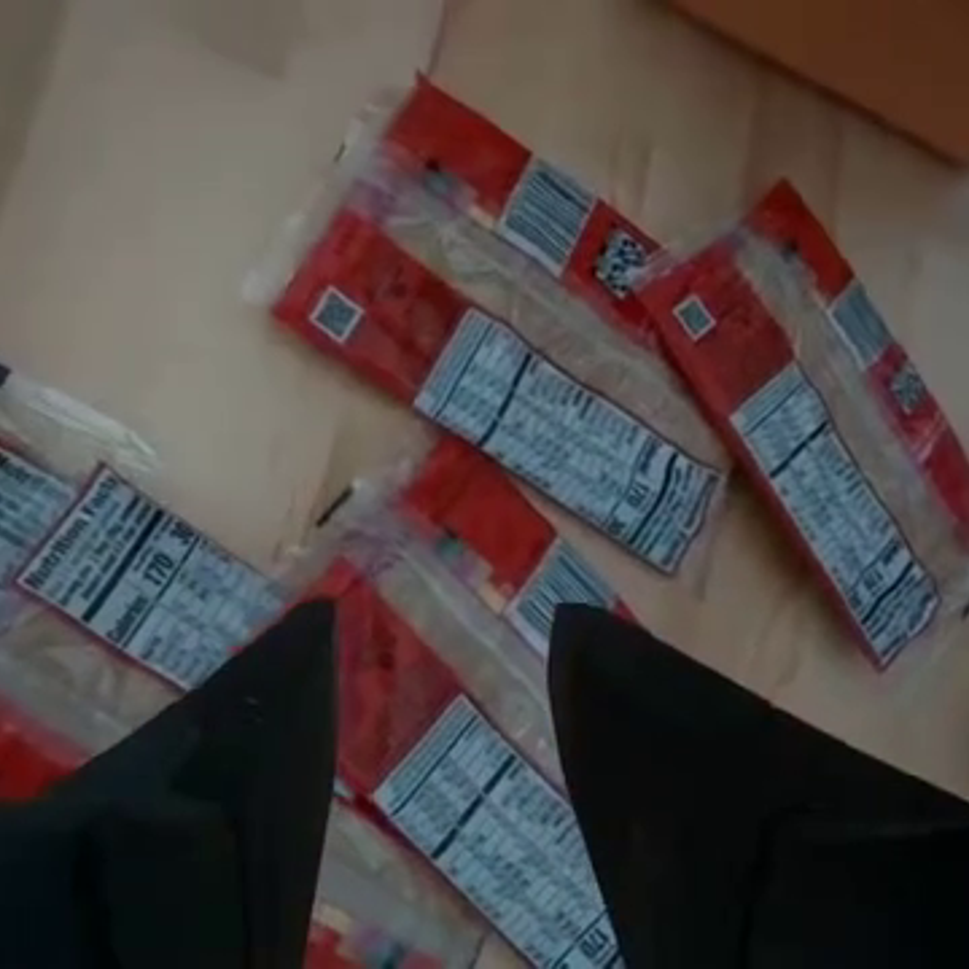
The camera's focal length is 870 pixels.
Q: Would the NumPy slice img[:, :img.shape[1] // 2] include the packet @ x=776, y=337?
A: no
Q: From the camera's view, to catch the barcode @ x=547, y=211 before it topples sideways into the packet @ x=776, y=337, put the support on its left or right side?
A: right
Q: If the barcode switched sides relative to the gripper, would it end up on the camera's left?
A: yes
